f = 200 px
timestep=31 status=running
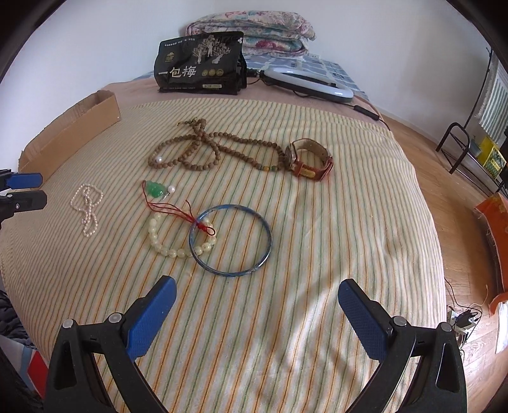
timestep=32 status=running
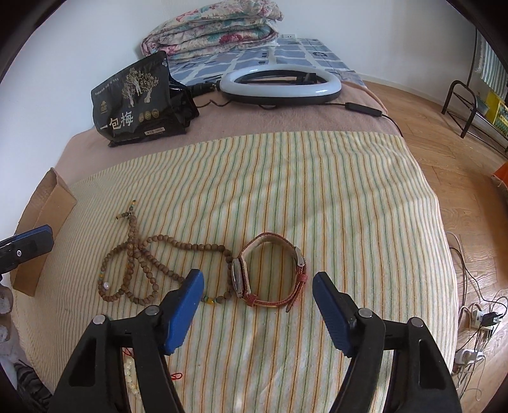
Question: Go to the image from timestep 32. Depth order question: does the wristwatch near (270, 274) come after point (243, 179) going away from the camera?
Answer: No.

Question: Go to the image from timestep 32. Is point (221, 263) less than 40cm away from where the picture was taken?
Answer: Yes.

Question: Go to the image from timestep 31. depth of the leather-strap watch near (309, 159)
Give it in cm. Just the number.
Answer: 23.4

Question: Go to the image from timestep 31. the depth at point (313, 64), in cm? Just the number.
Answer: 83.1

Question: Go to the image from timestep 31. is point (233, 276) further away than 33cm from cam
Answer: No.

